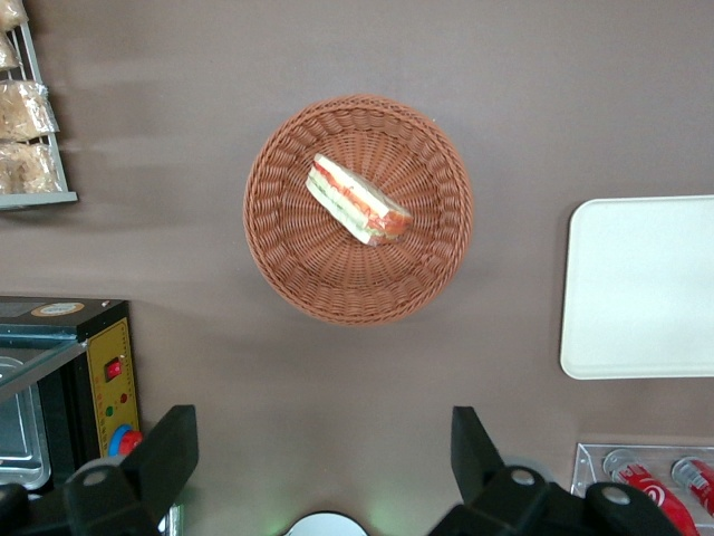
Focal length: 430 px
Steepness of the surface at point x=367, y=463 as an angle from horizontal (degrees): 0
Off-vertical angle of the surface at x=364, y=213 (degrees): 51
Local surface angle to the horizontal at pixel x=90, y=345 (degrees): 90
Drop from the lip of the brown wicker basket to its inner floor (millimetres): 47
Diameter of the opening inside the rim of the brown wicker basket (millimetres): 275
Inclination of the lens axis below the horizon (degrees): 77
